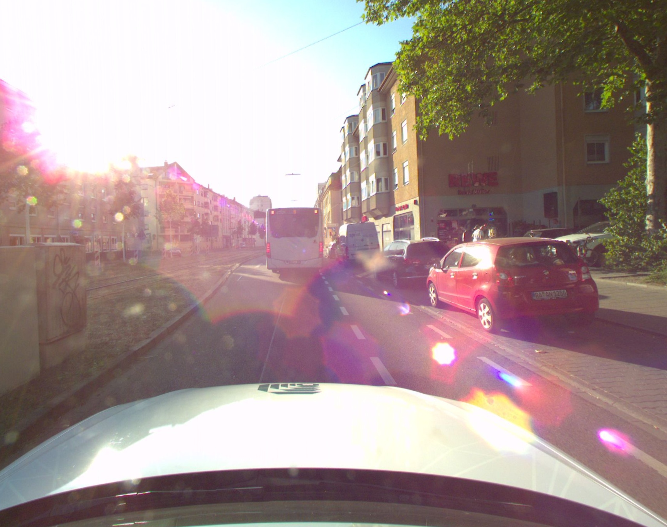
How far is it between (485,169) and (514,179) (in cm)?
186

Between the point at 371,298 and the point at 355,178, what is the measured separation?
33.8 m

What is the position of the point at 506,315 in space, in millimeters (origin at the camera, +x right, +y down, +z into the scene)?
(2583, 766, 6208)

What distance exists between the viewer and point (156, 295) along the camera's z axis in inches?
384

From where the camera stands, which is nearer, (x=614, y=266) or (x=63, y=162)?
(x=614, y=266)

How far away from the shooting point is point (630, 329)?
6194mm

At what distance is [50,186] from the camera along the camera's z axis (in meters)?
17.0

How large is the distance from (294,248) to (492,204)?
14484mm

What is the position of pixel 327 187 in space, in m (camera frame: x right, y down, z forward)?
(-1.46, -14.38, 71.29)

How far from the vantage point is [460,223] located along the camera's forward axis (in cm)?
2450

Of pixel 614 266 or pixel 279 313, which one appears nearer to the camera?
pixel 279 313

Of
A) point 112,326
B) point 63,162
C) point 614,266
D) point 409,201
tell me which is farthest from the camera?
point 409,201

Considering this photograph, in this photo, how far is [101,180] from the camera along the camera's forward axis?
4121cm

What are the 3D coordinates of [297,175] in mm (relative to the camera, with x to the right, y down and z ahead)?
(-3699, -8510, 36224)

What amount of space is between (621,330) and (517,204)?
20339 mm

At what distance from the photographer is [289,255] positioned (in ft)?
53.0

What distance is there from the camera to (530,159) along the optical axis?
2401 cm

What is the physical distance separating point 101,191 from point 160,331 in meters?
44.4

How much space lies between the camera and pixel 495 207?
24653mm

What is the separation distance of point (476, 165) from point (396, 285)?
15.6m

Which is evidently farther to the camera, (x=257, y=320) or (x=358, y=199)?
(x=358, y=199)

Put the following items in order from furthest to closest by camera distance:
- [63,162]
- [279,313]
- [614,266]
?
[63,162], [614,266], [279,313]

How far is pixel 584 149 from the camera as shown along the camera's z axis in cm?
2180
